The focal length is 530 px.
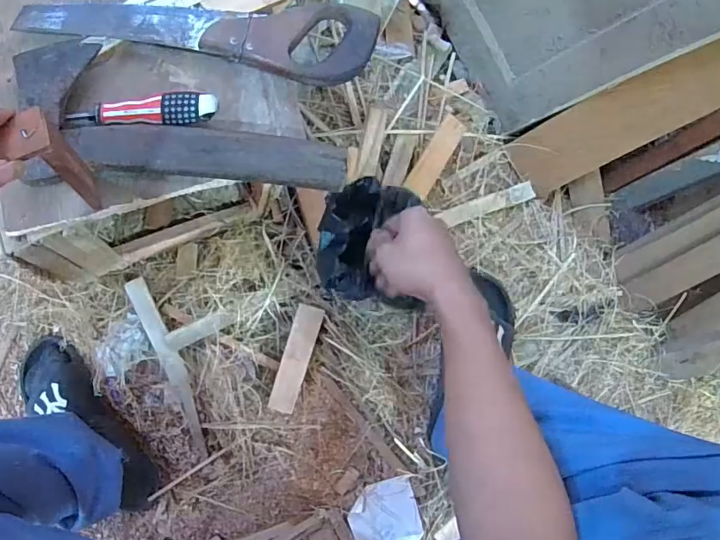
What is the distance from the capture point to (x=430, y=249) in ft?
1.556

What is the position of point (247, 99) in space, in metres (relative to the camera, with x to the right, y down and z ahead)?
(-0.097, -0.158, 0.462)

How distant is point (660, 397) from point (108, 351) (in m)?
0.907

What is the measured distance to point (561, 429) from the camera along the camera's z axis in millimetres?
521

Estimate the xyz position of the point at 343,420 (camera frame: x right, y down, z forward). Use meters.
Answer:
(-0.022, 0.211, 0.728)

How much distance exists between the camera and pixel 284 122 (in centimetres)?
47.0

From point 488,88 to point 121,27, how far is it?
0.579 meters

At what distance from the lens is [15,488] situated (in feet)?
1.297

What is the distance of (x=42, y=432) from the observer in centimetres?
45.5

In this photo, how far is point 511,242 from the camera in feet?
2.647

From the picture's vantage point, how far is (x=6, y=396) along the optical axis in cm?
62.7

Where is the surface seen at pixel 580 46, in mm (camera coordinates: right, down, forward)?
(324, -330, 677)

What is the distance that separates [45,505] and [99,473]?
0.262 ft

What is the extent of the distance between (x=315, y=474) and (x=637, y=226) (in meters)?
0.675

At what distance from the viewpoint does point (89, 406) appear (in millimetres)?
614

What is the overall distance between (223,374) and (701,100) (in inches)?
30.65

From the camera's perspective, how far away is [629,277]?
0.781 meters
